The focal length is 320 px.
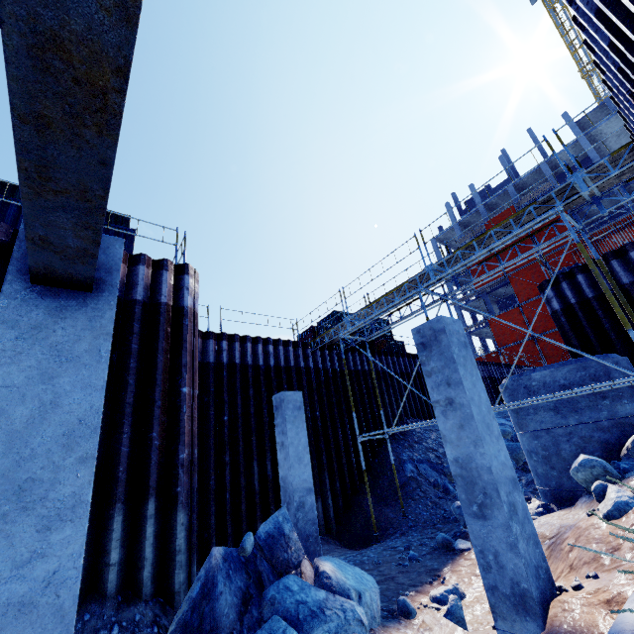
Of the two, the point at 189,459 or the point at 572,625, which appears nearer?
the point at 572,625

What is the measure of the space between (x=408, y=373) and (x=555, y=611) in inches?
584

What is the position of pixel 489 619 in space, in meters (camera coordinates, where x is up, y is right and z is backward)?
(-4.64, 2.65, -4.86)

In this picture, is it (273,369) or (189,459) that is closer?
(189,459)

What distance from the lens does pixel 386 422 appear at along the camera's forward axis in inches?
620

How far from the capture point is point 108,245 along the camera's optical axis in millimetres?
2449

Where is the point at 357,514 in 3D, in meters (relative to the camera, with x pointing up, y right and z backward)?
(-7.60, 1.54, -12.19)

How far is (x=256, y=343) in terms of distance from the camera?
13.1 metres

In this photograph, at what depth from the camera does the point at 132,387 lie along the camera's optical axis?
626 cm

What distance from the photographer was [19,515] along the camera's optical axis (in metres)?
1.62

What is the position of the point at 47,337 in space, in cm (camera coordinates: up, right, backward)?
(-13, -169, -199)

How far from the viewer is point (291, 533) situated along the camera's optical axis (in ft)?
17.9

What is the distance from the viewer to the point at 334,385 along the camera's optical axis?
581 inches

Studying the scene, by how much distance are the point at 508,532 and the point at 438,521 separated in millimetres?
7681

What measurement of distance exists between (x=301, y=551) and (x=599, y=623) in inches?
149

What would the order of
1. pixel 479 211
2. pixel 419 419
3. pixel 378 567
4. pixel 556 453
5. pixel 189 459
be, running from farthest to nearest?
1. pixel 479 211
2. pixel 419 419
3. pixel 556 453
4. pixel 378 567
5. pixel 189 459

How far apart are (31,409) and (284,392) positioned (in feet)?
23.1

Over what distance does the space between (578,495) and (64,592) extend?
34.7 feet

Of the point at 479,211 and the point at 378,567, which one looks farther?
the point at 479,211

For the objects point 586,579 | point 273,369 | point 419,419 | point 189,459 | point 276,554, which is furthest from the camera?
point 419,419

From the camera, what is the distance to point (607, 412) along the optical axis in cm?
798

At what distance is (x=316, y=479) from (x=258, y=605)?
27.4 ft

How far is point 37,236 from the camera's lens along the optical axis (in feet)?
5.56
